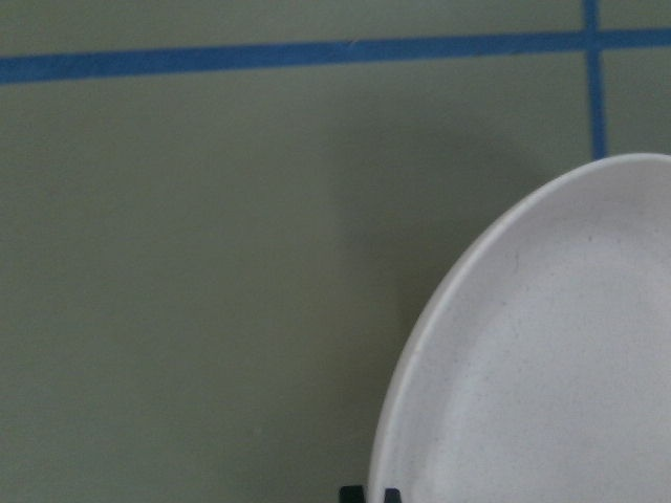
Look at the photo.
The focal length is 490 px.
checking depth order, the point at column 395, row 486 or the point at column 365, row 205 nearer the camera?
point at column 395, row 486

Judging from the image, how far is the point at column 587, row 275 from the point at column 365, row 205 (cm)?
10.2

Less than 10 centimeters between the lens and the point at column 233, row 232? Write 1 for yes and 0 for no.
0

